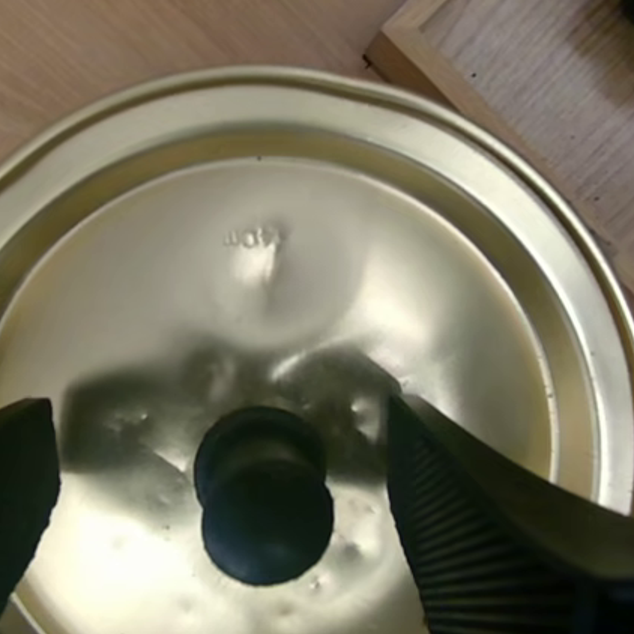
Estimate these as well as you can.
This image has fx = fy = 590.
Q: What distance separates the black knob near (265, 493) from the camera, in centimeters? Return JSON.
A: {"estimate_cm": 9.8}
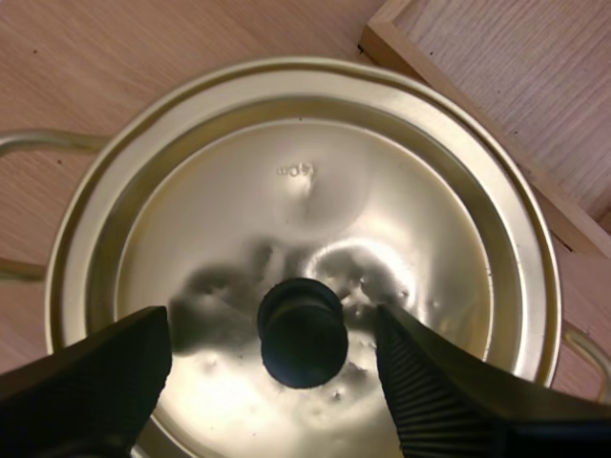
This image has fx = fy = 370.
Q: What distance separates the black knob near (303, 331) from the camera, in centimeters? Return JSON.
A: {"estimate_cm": 10.7}
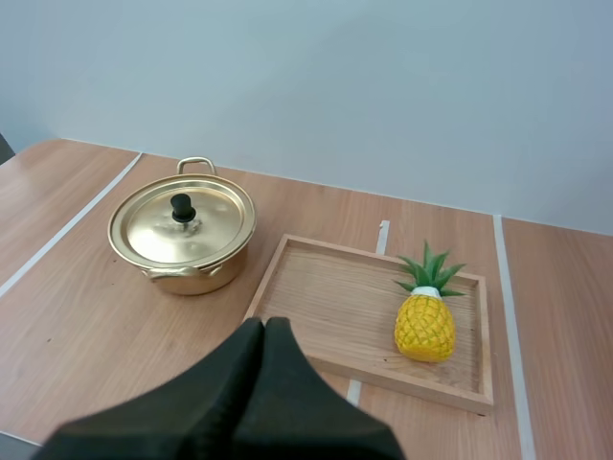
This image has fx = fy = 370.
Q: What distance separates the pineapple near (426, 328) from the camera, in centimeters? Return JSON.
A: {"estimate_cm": 36.0}
